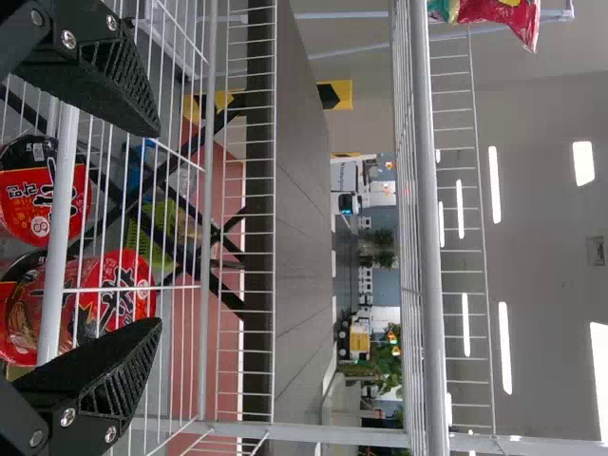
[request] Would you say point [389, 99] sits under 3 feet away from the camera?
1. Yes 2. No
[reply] 2
